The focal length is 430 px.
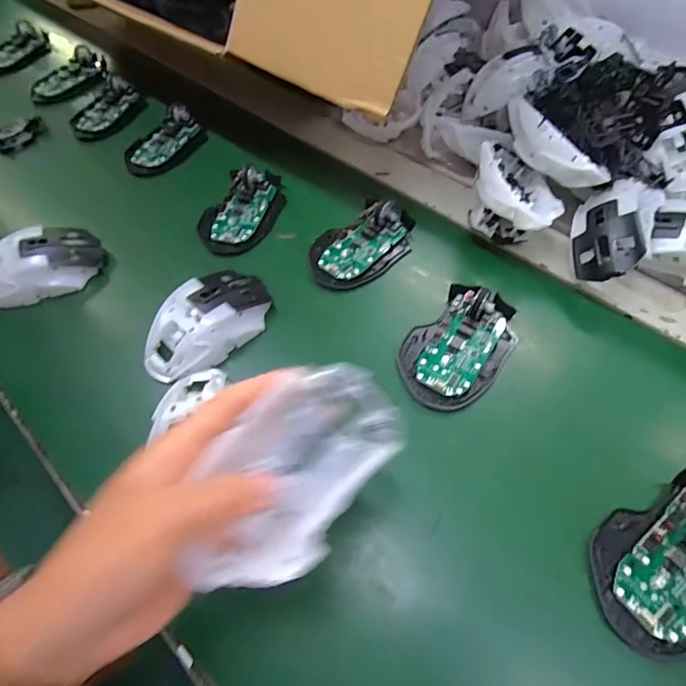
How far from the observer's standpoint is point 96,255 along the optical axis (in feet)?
1.356

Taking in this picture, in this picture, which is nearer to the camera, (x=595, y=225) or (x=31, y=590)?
(x=31, y=590)

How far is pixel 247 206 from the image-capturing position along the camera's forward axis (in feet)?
1.454

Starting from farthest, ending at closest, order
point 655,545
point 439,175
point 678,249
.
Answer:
1. point 439,175
2. point 678,249
3. point 655,545

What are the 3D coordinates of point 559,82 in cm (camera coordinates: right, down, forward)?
(18.7, -22.5, 37.6)

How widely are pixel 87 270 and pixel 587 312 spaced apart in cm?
45.5

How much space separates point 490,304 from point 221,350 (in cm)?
22.0

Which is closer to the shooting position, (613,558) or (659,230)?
(613,558)

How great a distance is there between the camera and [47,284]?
38.9 centimetres

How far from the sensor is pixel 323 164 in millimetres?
502

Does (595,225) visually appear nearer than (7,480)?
No

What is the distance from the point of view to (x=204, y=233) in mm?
431

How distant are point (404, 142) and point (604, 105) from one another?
0.202m

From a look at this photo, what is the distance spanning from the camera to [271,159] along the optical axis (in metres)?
0.519

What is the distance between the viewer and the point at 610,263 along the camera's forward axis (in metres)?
0.343

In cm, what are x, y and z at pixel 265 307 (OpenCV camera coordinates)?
(-6.6, -3.0, 37.2)

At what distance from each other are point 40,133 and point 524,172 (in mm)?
564

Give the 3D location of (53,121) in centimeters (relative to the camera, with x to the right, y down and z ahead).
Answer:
(-36.1, -27.6, 54.1)

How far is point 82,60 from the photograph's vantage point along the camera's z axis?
59.2 centimetres

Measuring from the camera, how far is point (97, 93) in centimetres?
57.3

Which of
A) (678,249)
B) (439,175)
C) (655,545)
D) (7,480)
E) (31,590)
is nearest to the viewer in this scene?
(31,590)

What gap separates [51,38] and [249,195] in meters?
0.512
